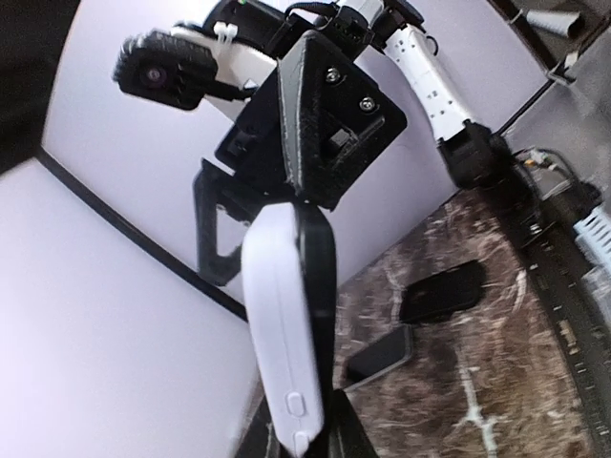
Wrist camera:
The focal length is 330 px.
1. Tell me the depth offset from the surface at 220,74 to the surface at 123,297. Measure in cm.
58.6
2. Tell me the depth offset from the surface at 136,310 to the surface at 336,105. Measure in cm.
-63.3
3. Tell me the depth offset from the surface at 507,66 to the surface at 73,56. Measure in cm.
12.8
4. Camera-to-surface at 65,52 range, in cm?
61.2
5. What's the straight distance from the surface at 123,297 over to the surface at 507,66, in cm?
104.1
